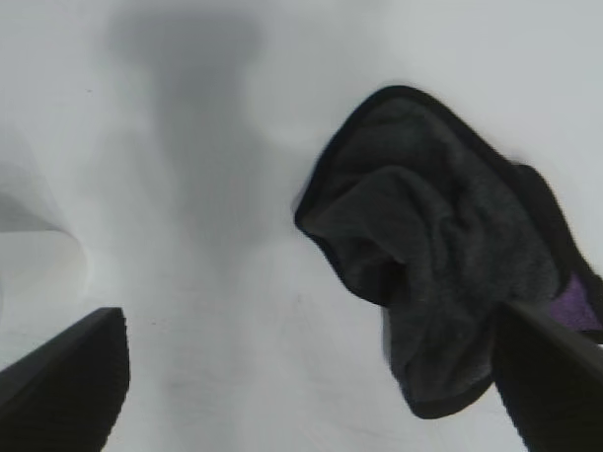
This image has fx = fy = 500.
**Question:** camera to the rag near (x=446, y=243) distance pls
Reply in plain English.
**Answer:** The depth is 10.9 in.

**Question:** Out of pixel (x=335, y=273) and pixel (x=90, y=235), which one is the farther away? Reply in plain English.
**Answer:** That would be pixel (x=90, y=235).

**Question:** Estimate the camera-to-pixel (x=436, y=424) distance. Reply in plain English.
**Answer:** Somewhere near 11.4 in.

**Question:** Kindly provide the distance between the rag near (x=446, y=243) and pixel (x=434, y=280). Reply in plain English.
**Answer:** Around 0.9 in, point to point.

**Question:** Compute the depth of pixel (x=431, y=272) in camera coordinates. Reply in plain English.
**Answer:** About 11.0 in.

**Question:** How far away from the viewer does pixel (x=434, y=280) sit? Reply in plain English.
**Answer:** The depth is 11.0 in.

